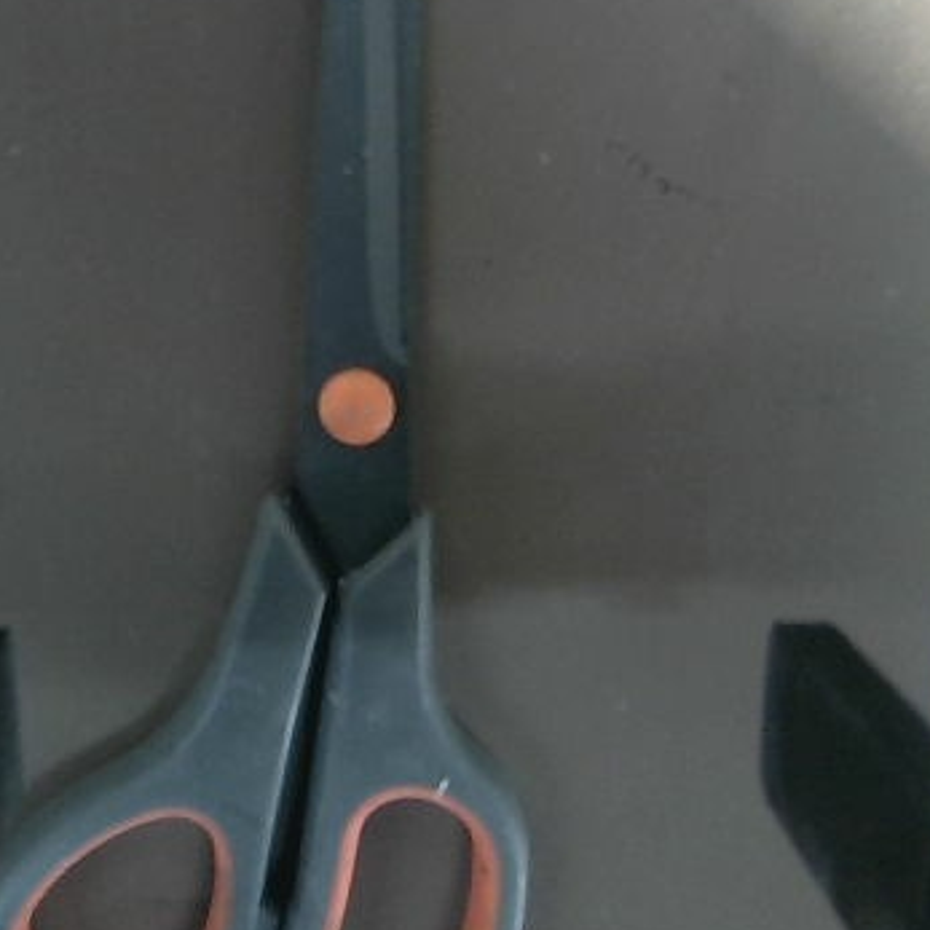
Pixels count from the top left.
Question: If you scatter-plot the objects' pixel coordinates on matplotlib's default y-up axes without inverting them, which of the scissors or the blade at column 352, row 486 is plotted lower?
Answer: The blade.

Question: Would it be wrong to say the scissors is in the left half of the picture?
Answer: No.

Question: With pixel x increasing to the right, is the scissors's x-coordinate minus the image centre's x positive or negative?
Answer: Negative.

